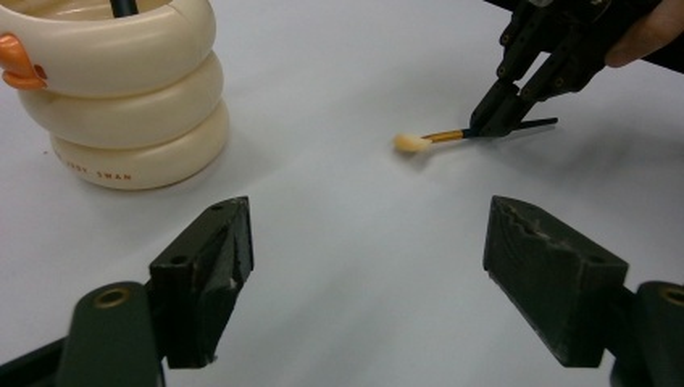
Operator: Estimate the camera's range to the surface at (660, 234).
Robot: That's 245 millimeters.
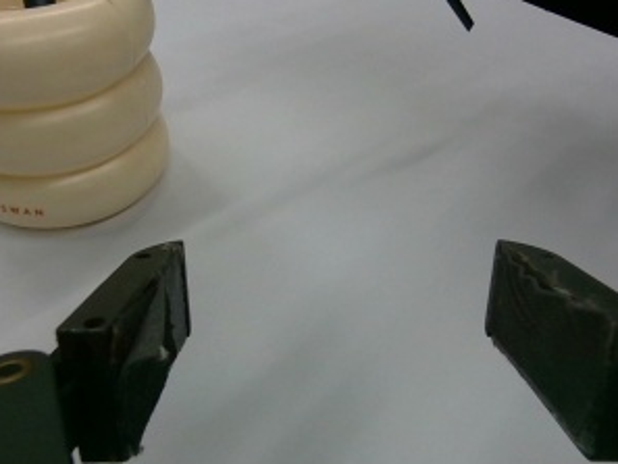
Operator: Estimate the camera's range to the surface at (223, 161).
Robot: That's 263 millimeters.
